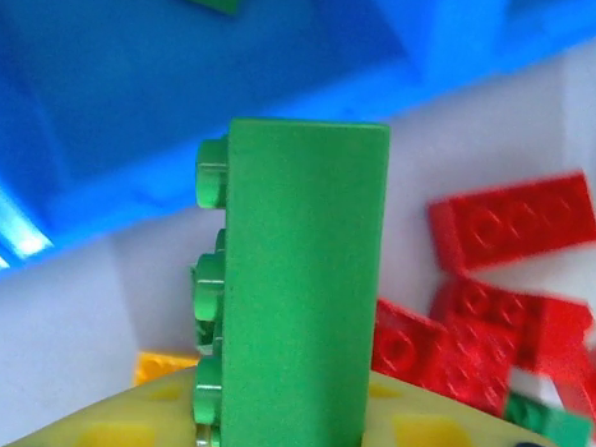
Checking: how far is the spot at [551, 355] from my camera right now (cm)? Roughly 19.7 cm
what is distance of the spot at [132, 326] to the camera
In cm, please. Roughly 19.9 cm
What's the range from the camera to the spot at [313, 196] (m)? Roughly 0.064 m
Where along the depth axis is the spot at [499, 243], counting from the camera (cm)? Roughly 20.8 cm
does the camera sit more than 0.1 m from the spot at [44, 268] Yes
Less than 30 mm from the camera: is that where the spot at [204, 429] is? No
